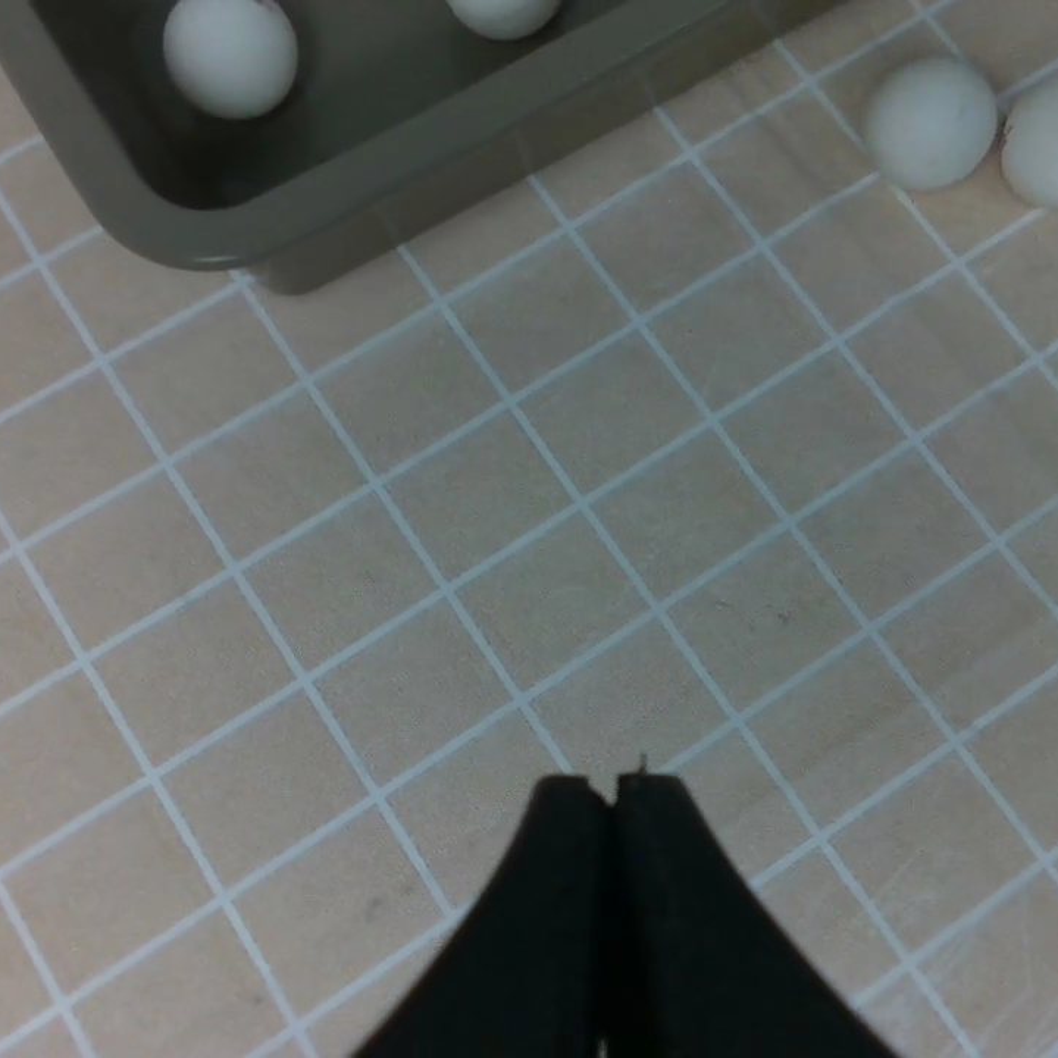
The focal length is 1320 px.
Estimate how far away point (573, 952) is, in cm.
8.6
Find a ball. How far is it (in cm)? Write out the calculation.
Position in the image: (231, 53)
Endpoints: (165, 60), (296, 60)
Size in pixels = 296 - 165 = 131 px
Physical size: about 3.8 cm
Distance = focal length * physical size / size in pixels = 1320 * 3.8 / 131 = 38.3 cm
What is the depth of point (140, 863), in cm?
36.0
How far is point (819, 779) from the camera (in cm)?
37.2
